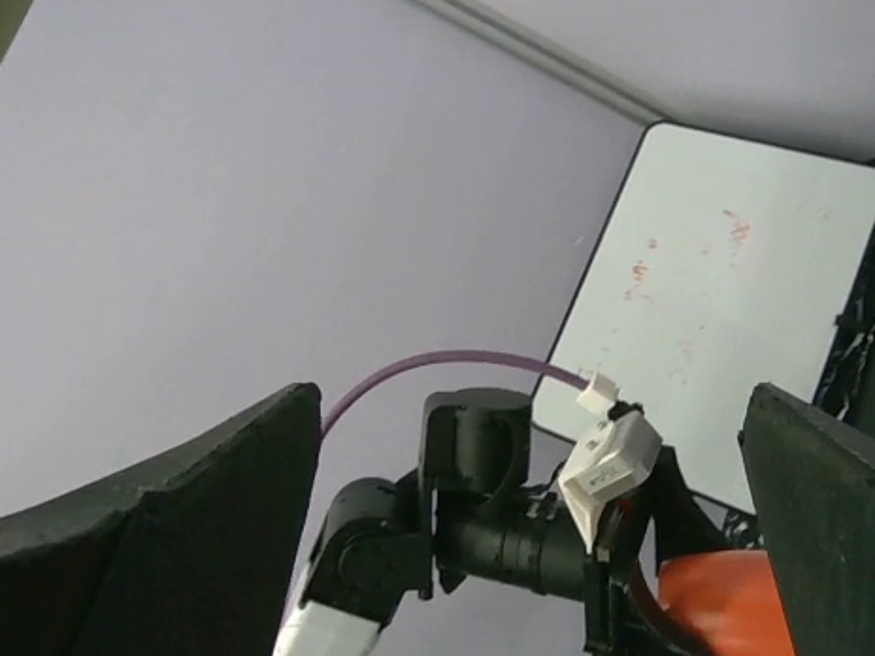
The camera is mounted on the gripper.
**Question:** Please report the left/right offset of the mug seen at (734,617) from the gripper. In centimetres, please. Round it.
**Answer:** For the mug seen at (734,617): 11 cm right.

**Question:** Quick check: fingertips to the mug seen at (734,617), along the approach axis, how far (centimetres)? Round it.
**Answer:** Estimated 4 cm.

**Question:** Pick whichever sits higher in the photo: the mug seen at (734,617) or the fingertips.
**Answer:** The fingertips are higher in the photo.

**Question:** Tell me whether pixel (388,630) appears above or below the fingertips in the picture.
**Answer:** Pixel (388,630) appears below the fingertips in the picture.

